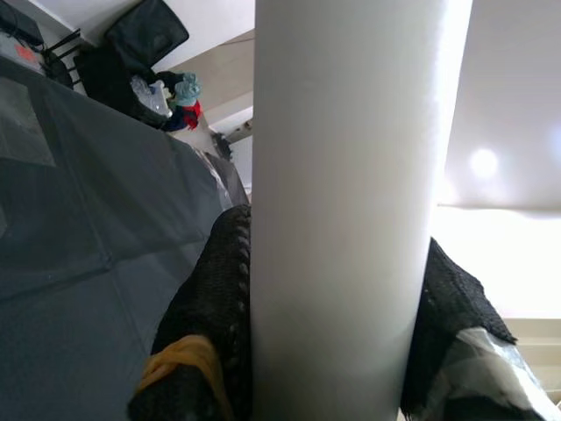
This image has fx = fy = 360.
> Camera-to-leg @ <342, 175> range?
The depth is 5.2cm.
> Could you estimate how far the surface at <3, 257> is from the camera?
16.3cm from the camera.
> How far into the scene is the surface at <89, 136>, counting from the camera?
The camera is 26.7cm from the surface at <89, 136>.
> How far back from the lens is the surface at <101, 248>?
The depth is 23.2cm.
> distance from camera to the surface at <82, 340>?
Close to 19.0cm.
